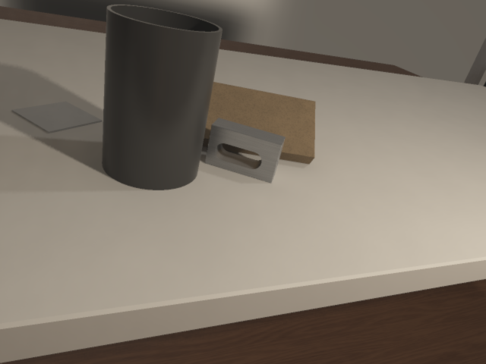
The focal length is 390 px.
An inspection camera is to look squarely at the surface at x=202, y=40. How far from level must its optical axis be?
0 deg
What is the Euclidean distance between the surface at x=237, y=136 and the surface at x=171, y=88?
9.9 centimetres
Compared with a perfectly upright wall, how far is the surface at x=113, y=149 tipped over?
0 deg
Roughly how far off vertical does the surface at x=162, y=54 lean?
0 deg
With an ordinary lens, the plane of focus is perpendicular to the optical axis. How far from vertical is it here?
28 deg
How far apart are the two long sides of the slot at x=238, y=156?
1.9 centimetres
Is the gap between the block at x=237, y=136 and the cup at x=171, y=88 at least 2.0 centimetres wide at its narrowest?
no
